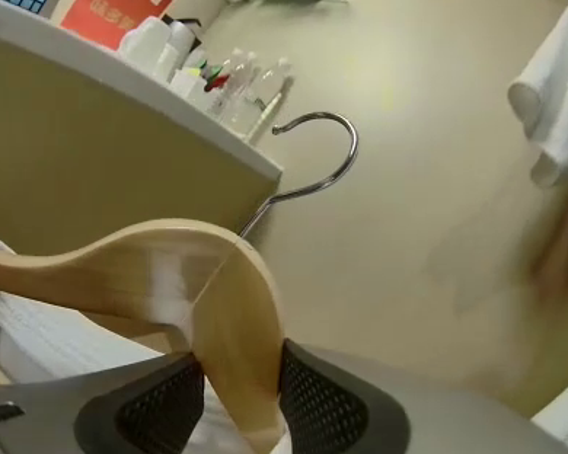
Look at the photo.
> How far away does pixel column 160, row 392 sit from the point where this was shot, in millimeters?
About 56 mm from the camera.
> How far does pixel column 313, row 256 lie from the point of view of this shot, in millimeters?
395 mm, roughly.
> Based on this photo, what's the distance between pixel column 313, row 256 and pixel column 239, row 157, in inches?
Straight line: 8 in.
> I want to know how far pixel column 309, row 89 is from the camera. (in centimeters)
I'd estimate 45 cm.
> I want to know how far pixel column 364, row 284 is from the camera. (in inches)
Depth: 14 in.
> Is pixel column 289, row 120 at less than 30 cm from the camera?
no
